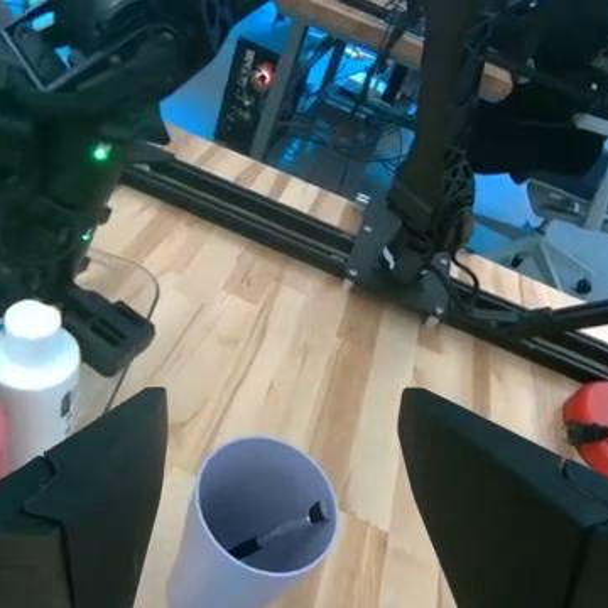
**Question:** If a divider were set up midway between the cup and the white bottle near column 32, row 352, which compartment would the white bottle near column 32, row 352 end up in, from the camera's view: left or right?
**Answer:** left

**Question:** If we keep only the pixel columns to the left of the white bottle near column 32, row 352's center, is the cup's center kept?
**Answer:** no

